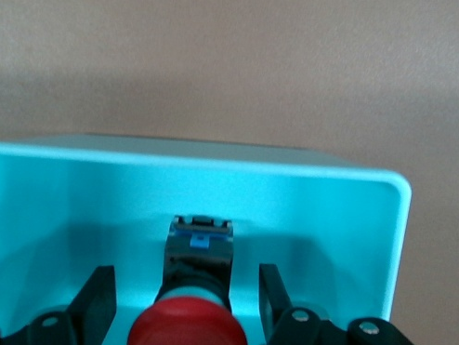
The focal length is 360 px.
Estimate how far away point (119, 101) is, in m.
0.178
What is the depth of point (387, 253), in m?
0.116
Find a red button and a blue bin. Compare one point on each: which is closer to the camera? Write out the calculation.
Red button: pixel (185, 329), depth ≈ 10.8 cm
Blue bin: pixel (45, 210), depth ≈ 17.0 cm
Compare the depths: 10.8 < 17.0
Closer to the camera: red button
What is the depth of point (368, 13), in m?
0.168
